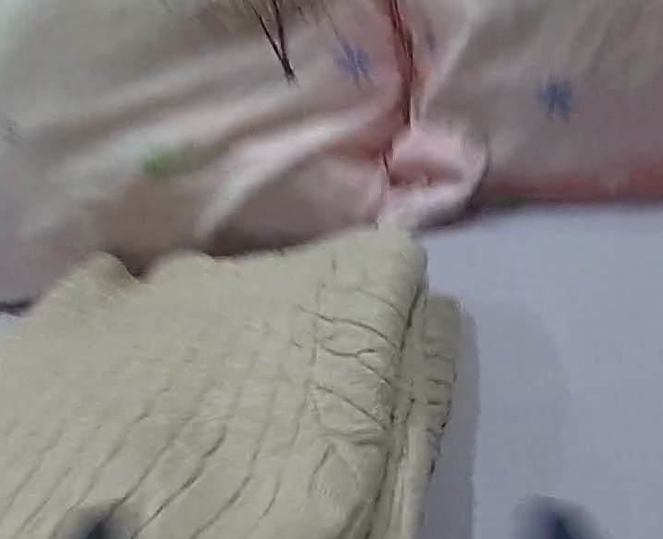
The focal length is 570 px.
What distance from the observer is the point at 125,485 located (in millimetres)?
156

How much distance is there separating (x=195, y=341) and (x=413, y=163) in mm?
171

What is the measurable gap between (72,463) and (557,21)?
29.1cm

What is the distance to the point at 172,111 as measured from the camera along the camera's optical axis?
1.066 ft

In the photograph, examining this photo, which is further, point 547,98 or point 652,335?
point 547,98

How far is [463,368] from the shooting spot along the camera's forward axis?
0.748 ft

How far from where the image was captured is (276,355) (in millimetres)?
203

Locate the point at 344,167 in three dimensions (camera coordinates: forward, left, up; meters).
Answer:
(0.335, -0.008, 0.061)

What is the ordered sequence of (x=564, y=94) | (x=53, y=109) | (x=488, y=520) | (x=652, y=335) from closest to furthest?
(x=488, y=520) → (x=652, y=335) → (x=564, y=94) → (x=53, y=109)

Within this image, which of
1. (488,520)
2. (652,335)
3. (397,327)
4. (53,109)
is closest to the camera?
(488,520)

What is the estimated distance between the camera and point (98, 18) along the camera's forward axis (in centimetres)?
30.5

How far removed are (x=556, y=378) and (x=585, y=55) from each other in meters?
0.168

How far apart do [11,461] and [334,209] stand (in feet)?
0.727

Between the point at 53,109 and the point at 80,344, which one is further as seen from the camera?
the point at 53,109

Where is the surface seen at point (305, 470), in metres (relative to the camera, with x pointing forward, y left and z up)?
(0.152, 0.007, -0.056)

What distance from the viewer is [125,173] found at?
1.098 feet

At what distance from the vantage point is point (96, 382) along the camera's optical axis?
209 mm

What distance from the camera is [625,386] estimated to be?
20.1 cm

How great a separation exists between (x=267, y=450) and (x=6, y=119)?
305mm

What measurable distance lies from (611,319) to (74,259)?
0.334 m

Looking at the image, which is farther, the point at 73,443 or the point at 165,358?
the point at 165,358

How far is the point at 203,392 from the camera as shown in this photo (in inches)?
7.65

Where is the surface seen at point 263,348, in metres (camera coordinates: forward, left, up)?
(0.210, 0.025, -0.029)
